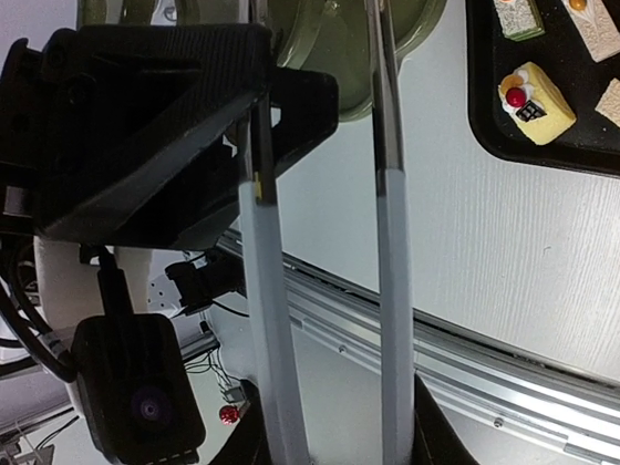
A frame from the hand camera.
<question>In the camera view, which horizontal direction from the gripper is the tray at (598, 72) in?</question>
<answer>right</answer>
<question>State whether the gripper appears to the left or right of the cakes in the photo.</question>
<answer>left</answer>
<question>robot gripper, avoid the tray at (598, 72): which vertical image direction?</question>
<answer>down</answer>
